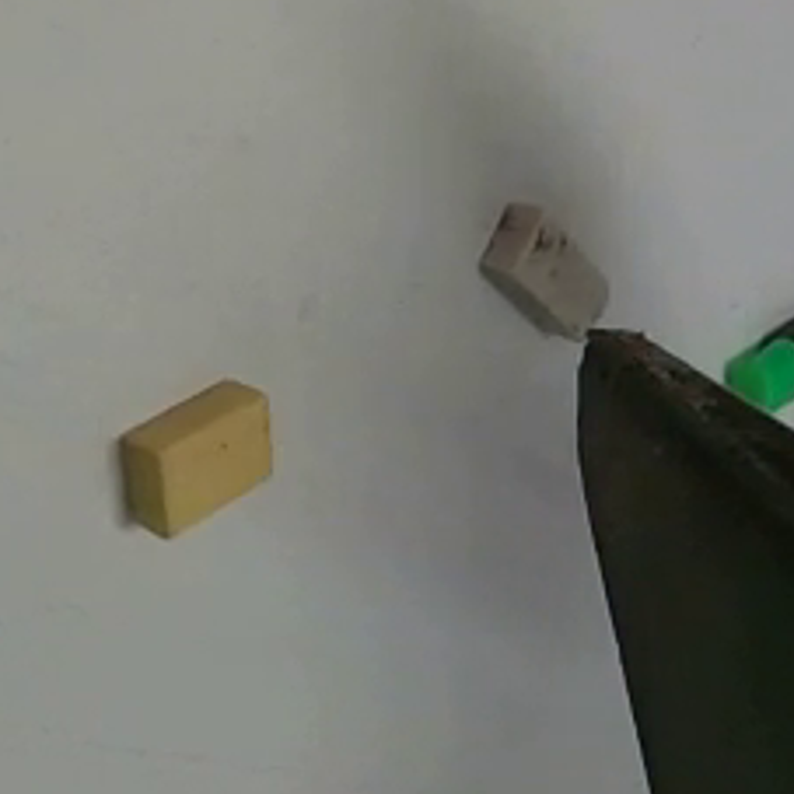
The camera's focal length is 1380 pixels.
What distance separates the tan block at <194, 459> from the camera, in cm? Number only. 29.2
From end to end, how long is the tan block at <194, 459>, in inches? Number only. 1.4
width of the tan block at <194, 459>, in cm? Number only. 2.5
